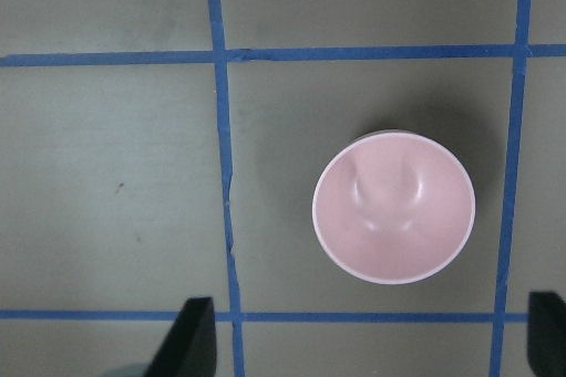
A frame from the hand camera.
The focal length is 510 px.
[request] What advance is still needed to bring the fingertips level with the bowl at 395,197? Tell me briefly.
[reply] About 0.264 m along the axis.
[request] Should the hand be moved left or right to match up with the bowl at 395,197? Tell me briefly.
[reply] Right, I think.
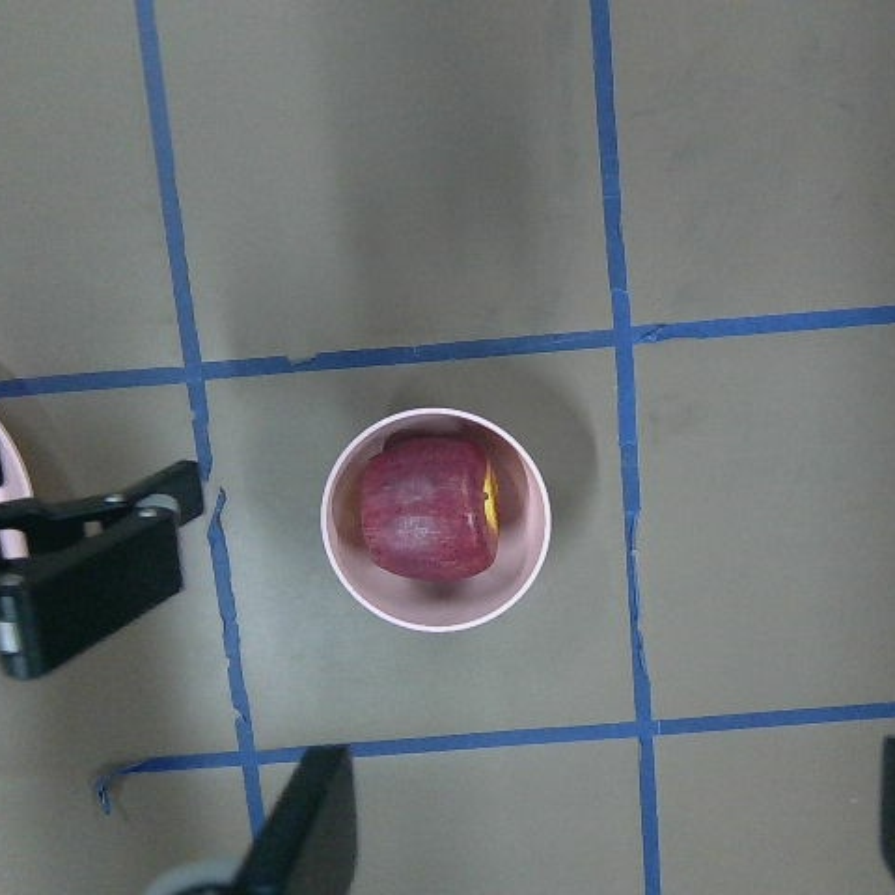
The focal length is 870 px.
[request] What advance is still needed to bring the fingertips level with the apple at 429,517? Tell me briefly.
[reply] About 0.276 m along the axis.
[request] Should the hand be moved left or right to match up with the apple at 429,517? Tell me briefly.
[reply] Left, I think.
